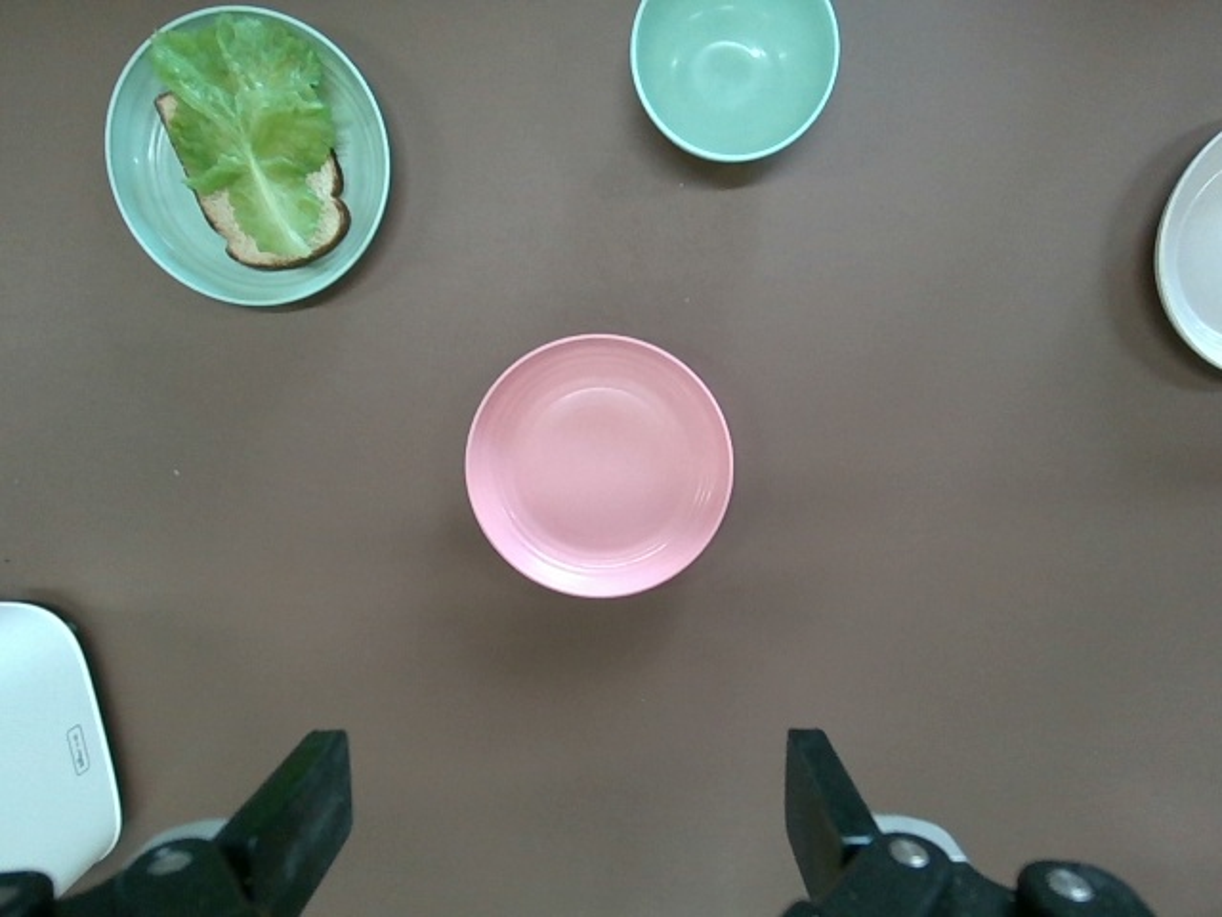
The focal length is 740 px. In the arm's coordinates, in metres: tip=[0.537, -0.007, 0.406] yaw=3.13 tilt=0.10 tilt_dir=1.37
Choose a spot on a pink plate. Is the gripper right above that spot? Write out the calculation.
Pink plate: pixel (600, 457)
Going straight down, the gripper lands at: (614, 446)
Error right in the image ~ -0.011 m
Error up in the image ~ -0.009 m
Image right, in the arm's axes = (cos(yaw), sin(yaw)) = (cos(3.13), sin(3.13)) = (-1.000, 0.012)
Image up, in the arm's axes = (-sin(yaw), cos(yaw)) = (-0.012, -1.000)
Move = error right * image right + error up * image up = -0.011 * (-1.000, 0.012) + (-0.009) * (-0.012, -1.000) = (0.011, 0.009) m
Goal = tip + move = (0.537, -0.007) + (0.011, 0.009) = (0.548, 0.002) m
Distance to move = sqrt(0.011**2 + 0.009**2) = 0.014 m
Lined up (within 0.02 m)? 0.014 < 0.02, so yes
